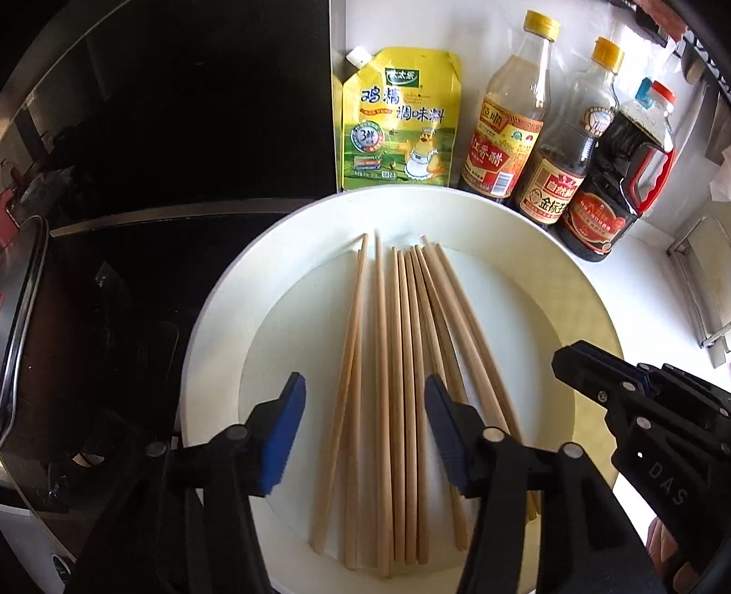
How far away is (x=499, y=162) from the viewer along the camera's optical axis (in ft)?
0.777

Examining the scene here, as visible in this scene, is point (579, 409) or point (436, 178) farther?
point (436, 178)

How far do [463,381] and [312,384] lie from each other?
0.349ft

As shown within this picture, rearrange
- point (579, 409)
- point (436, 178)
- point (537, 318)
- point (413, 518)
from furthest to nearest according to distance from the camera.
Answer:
point (436, 178) → point (537, 318) → point (579, 409) → point (413, 518)

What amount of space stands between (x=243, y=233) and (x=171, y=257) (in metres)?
0.093

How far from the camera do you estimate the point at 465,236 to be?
0.229 m

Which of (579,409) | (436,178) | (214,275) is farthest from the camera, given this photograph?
(436,178)

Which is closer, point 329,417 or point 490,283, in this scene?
point 329,417

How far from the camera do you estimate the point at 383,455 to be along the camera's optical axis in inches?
6.13

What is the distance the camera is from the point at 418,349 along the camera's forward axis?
0.193 m

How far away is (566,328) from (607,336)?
0.044 metres

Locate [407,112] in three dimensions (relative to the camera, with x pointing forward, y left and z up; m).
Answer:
(0.254, -0.045, 0.198)

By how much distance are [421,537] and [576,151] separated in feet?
1.183

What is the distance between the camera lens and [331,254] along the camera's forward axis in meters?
0.229

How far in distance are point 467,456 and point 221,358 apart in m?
0.151

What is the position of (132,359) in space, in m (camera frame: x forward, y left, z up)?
(0.159, 0.179, -0.045)

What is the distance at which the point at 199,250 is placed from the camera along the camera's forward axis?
27.0 centimetres

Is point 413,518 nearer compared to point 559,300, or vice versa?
point 413,518

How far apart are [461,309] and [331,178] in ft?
0.591

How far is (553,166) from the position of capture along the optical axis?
22.3cm

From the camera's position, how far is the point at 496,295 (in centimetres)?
22.4

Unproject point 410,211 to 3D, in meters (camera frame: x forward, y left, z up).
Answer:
(0.218, -0.036, 0.068)

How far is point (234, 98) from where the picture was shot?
0.187 meters
